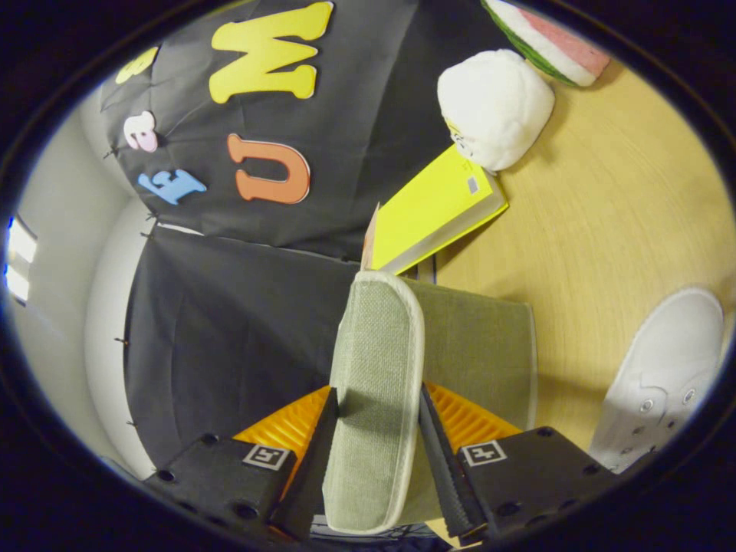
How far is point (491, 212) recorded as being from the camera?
26.9cm

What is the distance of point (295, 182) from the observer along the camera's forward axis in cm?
70.6

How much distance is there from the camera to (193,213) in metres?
0.899

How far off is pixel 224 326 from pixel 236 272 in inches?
10.48

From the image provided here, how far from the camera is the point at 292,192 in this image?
750 millimetres

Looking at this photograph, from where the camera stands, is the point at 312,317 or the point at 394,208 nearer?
the point at 394,208

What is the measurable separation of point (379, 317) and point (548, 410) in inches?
6.91

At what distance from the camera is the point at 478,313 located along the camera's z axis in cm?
16.6

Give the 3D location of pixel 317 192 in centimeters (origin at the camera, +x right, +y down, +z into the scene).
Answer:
(-16.4, -30.7, 73.6)

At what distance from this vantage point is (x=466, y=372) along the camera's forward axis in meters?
0.145

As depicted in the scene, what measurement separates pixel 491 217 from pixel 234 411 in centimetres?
110.2

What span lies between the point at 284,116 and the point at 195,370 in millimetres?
1079

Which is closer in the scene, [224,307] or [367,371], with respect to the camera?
[367,371]

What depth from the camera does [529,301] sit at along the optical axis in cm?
20.4

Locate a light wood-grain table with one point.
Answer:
(609, 230)

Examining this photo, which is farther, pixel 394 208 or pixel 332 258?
pixel 332 258

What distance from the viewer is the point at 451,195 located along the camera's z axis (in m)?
0.317

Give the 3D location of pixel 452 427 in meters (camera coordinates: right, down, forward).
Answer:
(0.035, 0.073, 0.080)
